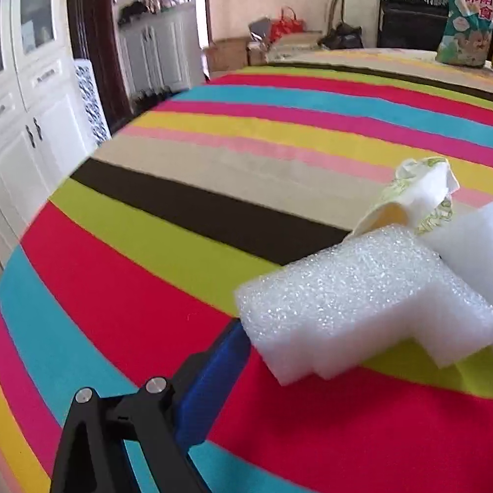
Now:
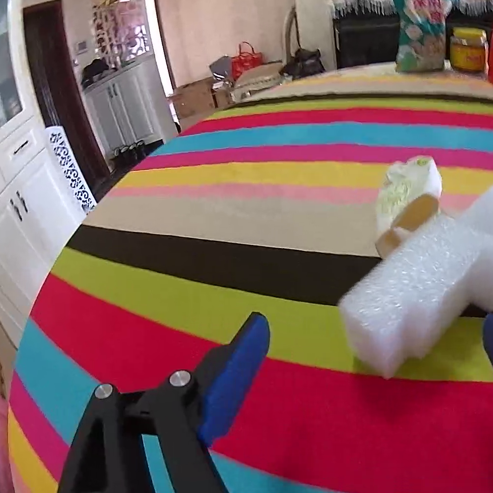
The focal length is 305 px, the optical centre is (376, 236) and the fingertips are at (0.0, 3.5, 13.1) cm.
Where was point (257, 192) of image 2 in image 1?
[271, 152]
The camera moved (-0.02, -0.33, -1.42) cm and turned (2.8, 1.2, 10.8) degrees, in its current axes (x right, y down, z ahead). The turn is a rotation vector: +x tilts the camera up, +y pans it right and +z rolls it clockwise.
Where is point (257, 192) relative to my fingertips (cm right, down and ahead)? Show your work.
Match in image 1: (271, 152)
Lens distortion: small
Without the rotation = (271, 152) rotated by (-2.8, -1.2, -10.8) degrees = (252, 189)
Disparity in x = 252 - 257 = -5 px, too small to triangulate
Depth ~ 28.3 cm
Right of the camera ~ -11.8 cm
Down from the camera ~ -4.3 cm
Offset = (right, down, depth) - fingertips = (-11.8, -4.3, 28.3) - (0.0, 3.5, 13.1) = (-11.8, -7.8, 15.2) cm
Would the fingertips close on that exact spot? no
